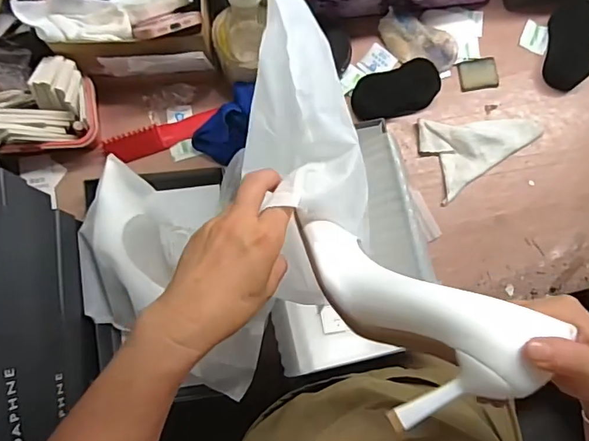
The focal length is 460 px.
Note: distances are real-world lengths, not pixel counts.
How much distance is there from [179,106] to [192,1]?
0.137 m

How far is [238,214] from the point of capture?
34.0cm

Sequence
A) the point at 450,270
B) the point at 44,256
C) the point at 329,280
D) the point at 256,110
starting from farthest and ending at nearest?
1. the point at 450,270
2. the point at 44,256
3. the point at 256,110
4. the point at 329,280

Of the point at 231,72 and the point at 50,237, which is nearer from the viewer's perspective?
the point at 50,237

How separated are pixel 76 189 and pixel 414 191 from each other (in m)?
0.474

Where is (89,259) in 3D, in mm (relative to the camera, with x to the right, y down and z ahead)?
(-255, 53, 614)

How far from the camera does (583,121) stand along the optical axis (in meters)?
0.700

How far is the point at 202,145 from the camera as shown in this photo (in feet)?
2.223

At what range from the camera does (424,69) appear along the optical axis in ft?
2.244

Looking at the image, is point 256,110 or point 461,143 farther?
point 461,143

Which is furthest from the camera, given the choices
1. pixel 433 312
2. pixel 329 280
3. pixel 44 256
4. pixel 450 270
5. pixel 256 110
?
pixel 450 270

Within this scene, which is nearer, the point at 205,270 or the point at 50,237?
the point at 205,270

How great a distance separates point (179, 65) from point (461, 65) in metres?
0.407

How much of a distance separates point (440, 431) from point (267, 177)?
0.247 metres

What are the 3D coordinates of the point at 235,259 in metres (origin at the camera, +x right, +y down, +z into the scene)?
(-0.039, 0.028, 0.323)

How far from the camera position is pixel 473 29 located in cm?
72.3

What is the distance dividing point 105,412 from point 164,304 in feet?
0.270

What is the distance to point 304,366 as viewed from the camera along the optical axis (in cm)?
54.9

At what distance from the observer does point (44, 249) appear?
0.542 metres

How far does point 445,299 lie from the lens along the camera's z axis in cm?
29.7

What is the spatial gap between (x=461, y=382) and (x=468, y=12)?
2.076ft

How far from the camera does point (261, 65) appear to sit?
441mm

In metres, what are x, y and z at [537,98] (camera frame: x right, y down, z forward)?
(0.381, -0.190, 0.711)
